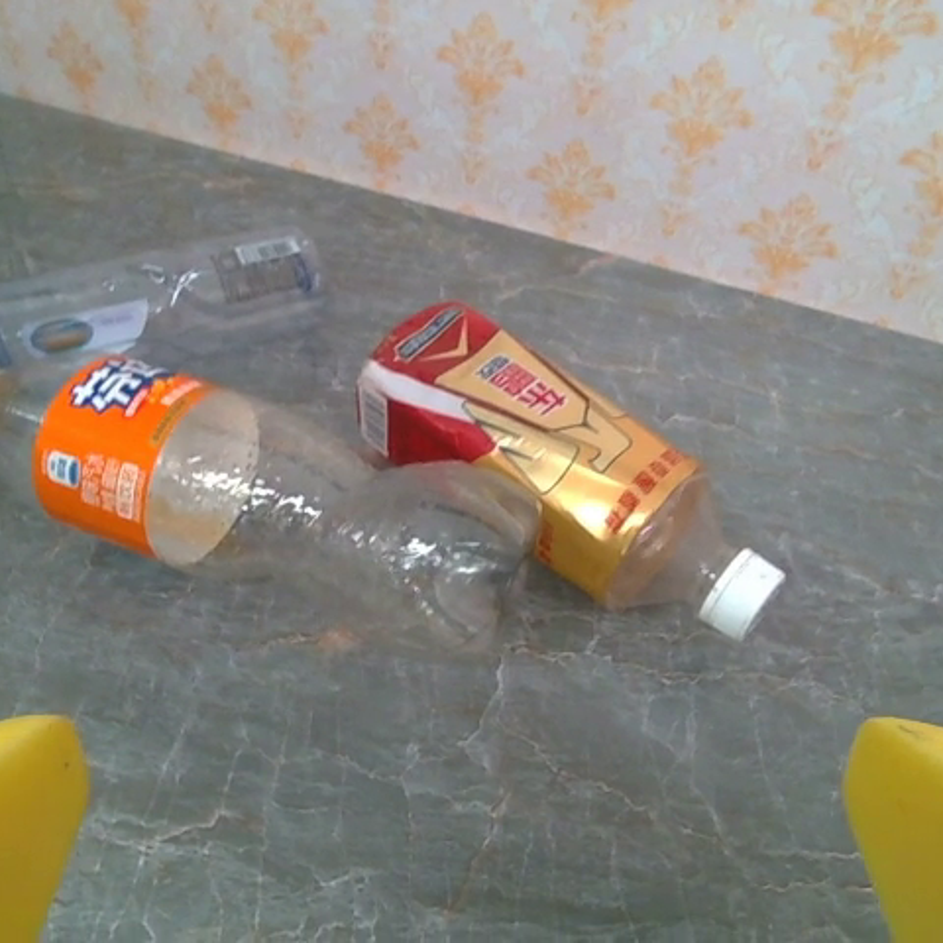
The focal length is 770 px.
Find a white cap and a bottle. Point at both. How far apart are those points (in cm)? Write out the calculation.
White cap: at (733, 608), depth ≈ 26.1 cm
Bottle: at (448, 388), depth ≈ 30.4 cm
Offset across the image ≈ 12.6 cm
Depth offset = 30.4 - 26.1 = 4.3 cm
Straight-line distance = √(offset across the image² + depth offset²) = √(12.6² + 4.3²) = 13.3 cm
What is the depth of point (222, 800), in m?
0.241
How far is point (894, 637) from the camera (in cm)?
30.5
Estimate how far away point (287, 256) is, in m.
0.386
